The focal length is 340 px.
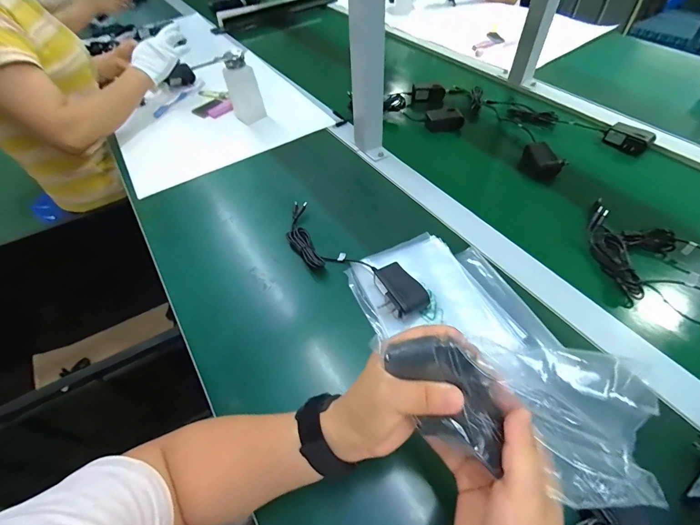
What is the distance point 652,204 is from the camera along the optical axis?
0.637m

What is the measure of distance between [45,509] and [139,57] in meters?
0.852

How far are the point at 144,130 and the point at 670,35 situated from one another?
99.39 inches

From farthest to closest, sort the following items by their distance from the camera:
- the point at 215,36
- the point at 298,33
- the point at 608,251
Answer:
the point at 298,33
the point at 215,36
the point at 608,251

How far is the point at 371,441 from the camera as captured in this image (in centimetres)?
24.7

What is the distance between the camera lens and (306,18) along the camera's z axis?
1.271m

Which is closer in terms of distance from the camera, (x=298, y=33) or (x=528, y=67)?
(x=528, y=67)

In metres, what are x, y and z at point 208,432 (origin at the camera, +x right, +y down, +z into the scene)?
(-0.132, 0.158, 0.314)

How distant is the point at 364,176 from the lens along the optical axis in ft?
2.301

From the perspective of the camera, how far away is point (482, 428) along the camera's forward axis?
0.223 metres

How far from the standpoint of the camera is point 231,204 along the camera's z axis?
66.7cm

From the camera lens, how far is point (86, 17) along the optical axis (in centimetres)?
112.4

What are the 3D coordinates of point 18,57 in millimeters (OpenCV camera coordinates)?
(-557, -345, 569)

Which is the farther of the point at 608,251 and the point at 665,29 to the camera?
the point at 665,29

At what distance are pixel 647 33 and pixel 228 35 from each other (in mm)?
2228

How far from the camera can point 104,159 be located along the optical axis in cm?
78.9

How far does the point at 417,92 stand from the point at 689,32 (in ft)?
6.258

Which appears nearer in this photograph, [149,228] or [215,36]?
[149,228]

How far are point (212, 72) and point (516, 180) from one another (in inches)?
34.37

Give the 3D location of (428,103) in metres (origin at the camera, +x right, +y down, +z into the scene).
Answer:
(0.186, -0.373, 0.796)

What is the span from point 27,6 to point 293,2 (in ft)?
2.668

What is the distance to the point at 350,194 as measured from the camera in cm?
69.6

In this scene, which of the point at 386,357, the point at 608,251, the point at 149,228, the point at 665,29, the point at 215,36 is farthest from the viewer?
the point at 665,29
